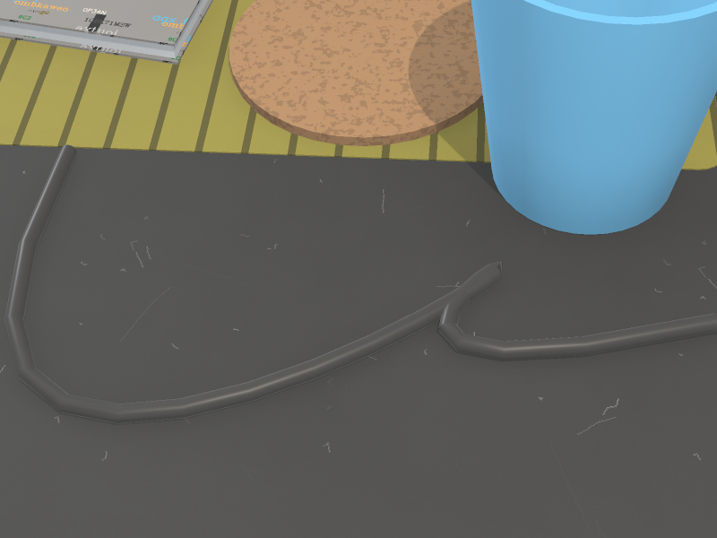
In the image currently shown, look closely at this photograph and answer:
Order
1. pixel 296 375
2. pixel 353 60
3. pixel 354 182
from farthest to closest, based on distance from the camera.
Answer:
pixel 353 60, pixel 354 182, pixel 296 375

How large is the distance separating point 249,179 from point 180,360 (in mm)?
76

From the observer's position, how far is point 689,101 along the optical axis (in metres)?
0.341

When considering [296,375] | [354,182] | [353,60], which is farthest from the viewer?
[353,60]

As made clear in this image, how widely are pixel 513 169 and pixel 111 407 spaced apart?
0.141m

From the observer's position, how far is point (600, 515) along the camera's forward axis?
32.1 centimetres

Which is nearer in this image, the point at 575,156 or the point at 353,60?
the point at 575,156

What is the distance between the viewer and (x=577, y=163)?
357 mm

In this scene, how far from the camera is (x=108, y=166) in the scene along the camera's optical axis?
0.413 metres

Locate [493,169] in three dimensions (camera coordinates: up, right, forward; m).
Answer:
(0.033, 0.044, 0.397)

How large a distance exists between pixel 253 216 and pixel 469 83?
3.69 inches

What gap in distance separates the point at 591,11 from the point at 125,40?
0.170m

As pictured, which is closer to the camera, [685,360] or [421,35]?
[685,360]

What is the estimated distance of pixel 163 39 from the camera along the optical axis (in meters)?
0.441

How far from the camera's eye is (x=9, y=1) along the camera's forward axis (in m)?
0.459

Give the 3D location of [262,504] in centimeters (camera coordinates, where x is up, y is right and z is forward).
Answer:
(-6.3, -2.6, 32.6)

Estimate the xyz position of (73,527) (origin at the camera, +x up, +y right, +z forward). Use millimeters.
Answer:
(-69, -76, 323)

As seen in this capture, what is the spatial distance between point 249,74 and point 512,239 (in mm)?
117

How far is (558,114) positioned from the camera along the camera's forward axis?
34.2 centimetres

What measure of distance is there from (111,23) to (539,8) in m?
0.194

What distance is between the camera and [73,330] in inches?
14.45

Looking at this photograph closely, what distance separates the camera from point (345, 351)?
35.2 cm
